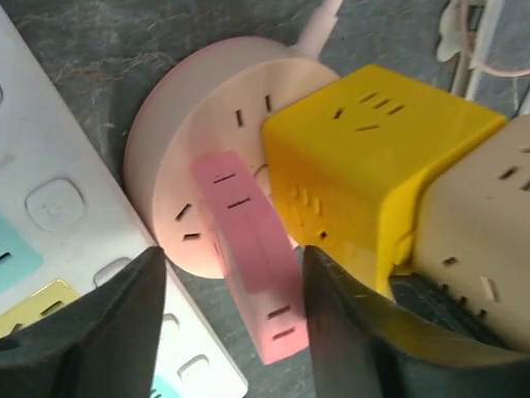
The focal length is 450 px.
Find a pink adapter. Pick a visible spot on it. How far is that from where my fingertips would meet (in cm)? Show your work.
Where the fingertips would meet: at (232, 255), depth ≈ 14.9 cm
Pink adapter: at (247, 236), depth ≈ 13.6 cm
Forward = object depth - fingertip depth = 13.6 - 14.9 = -1.3 cm
Right of the fingertips ≈ 0.5 cm
Down from the fingertips ≈ -0.7 cm
Total distance = sqrt(forward^2 + right^2 + down^2) = sqrt((-1.3)^2 + 0.5^2 + (-0.7)^2) = 1.6 cm
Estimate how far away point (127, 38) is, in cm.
15.4
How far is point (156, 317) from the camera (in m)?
0.128
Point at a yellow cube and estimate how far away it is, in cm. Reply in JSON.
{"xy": [369, 137], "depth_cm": 14.4}
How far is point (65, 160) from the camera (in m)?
0.132
